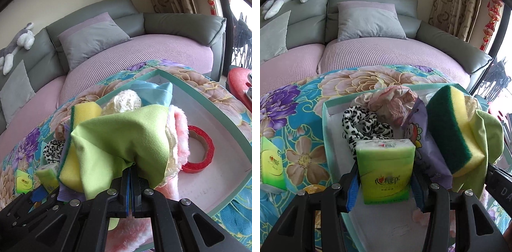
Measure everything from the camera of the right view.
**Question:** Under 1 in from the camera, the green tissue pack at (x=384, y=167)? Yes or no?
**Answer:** no

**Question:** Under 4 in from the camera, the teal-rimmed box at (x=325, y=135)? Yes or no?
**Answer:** no

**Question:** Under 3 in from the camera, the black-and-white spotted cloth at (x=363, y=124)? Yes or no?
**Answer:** no

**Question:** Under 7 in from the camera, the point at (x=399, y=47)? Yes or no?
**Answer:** no

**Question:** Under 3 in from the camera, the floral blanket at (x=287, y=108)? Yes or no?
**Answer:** no

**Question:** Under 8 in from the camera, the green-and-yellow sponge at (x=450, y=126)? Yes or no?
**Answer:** yes

